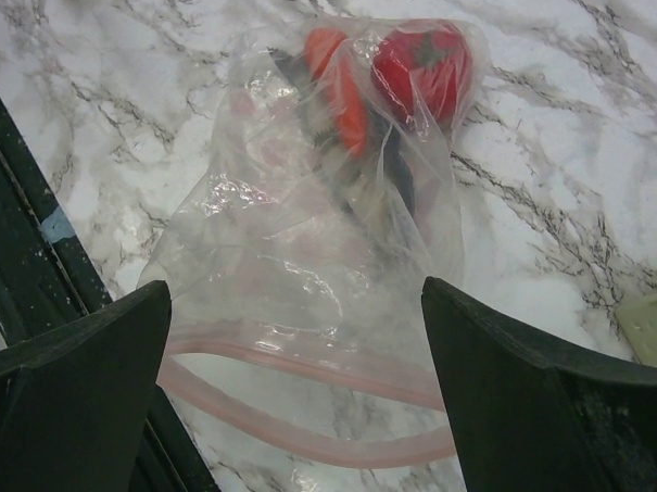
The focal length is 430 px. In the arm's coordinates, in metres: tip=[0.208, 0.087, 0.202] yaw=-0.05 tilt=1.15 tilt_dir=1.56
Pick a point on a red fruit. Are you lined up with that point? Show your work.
Red fruit: at (429, 58)
Spot straight below the gripper: (322, 326)
Error right in the image ~ 0.083 m
Error up in the image ~ 0.184 m
Image right, in the arm's axes = (cos(yaw), sin(yaw)) = (cos(-0.05), sin(-0.05)) = (0.999, -0.050)
Image up, in the arm's axes = (-sin(yaw), cos(yaw)) = (0.050, 0.999)
Move = error right * image right + error up * image up = 0.083 * (0.999, -0.050) + 0.184 * (0.050, 0.999) = (0.092, 0.180) m
New position = tip + move = (0.208, 0.087) + (0.092, 0.180) = (0.300, 0.267) m
Length of the move = sqrt(0.092**2 + 0.180**2) = 0.202 m
Lined up (within 0.02 m)? 0.202 >= 0.02, so no
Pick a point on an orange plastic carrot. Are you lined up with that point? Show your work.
Orange plastic carrot: at (323, 41)
Spot straight below the gripper: (322, 326)
Error right in the image ~ 0.005 m
Error up in the image ~ 0.228 m
Image right, in the arm's axes = (cos(yaw), sin(yaw)) = (cos(-0.05), sin(-0.05)) = (0.999, -0.050)
Image up, in the arm's axes = (-sin(yaw), cos(yaw)) = (0.050, 0.999)
Move = error right * image right + error up * image up = 0.005 * (0.999, -0.050) + 0.228 * (0.050, 0.999) = (0.016, 0.228) m
New position = tip + move = (0.208, 0.087) + (0.016, 0.228) = (0.224, 0.315) m
Length of the move = sqrt(0.016**2 + 0.228**2) = 0.229 m
Lined up (within 0.02 m)? 0.229 >= 0.02, so no
